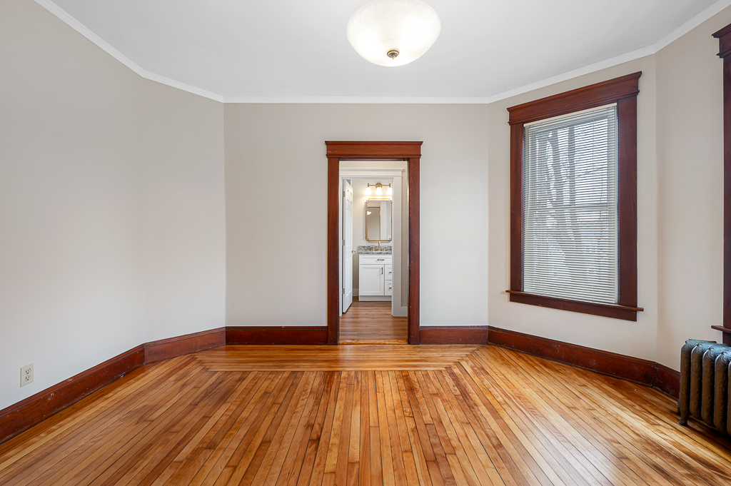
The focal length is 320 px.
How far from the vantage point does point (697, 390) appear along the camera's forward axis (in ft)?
6.68

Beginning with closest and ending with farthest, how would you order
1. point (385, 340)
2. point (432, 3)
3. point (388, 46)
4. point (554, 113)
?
point (388, 46), point (432, 3), point (554, 113), point (385, 340)

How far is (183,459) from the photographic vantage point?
1781mm

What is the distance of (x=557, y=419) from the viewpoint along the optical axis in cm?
218

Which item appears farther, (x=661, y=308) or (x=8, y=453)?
(x=661, y=308)

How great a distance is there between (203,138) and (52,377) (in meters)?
2.48

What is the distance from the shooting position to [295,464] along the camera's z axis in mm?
1749

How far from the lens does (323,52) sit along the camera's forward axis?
9.25 feet

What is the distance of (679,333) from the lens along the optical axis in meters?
2.52

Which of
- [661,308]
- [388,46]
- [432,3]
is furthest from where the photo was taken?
[661,308]

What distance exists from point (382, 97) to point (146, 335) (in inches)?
140

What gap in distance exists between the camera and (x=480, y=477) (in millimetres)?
1649

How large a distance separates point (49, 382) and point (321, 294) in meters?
2.30

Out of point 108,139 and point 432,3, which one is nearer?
point 432,3

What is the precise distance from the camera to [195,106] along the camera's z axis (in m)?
3.48

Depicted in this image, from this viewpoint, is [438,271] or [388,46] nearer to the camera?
[388,46]

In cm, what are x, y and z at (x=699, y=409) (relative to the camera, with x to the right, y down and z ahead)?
(209, 105, 202)

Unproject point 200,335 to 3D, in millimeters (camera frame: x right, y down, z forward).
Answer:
(-1807, 1007, 3525)

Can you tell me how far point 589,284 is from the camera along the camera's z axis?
3.05 meters

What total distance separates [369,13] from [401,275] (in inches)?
150

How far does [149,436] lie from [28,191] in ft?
5.82

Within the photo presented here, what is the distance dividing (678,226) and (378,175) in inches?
146

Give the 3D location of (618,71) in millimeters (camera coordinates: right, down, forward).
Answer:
(2272, -1544, 2895)
